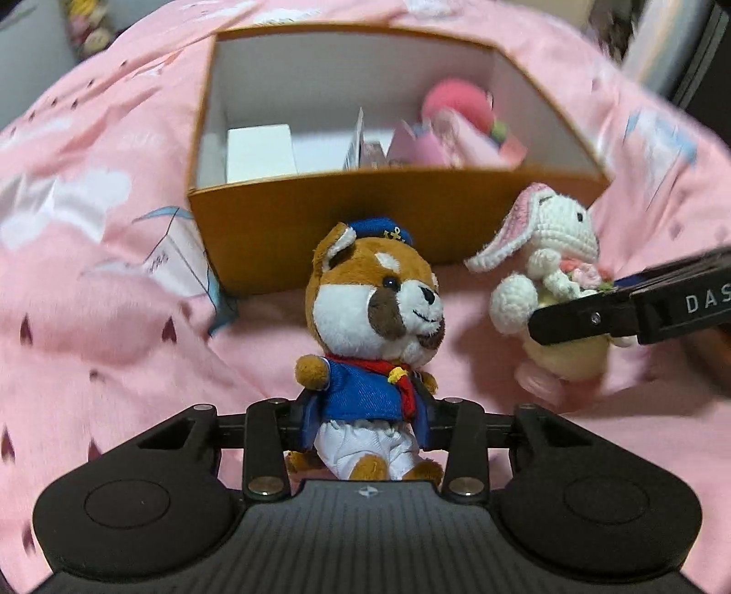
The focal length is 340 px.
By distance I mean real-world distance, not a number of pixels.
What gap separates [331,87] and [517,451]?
376mm

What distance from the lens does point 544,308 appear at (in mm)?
157

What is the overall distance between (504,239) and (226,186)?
15.3 centimetres

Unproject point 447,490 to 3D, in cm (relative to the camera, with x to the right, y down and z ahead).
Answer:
(1.6, 3.7, 6.1)

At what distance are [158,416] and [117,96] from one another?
490 mm

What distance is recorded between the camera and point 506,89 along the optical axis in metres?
0.298

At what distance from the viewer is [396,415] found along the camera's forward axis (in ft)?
0.391

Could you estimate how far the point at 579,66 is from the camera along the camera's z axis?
0.371 metres

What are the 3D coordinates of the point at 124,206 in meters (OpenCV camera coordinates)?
(-0.190, -0.077, 0.210)

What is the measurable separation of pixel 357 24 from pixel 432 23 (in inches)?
22.09

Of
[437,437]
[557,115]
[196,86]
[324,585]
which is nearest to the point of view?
[324,585]

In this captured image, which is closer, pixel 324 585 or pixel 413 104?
pixel 324 585

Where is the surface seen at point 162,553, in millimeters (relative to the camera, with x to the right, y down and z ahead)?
(-33, 40, 36)

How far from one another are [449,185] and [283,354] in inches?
6.10

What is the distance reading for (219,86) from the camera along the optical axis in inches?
10.28

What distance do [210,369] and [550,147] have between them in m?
0.344

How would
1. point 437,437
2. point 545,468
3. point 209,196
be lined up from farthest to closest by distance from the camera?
1. point 209,196
2. point 437,437
3. point 545,468

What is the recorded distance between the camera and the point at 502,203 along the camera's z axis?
22.9 cm

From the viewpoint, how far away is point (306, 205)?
19.2 centimetres

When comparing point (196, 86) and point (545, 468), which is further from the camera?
point (196, 86)

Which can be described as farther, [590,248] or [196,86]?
[196,86]

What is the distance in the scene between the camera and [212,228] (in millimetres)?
186

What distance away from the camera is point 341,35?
0.260 meters
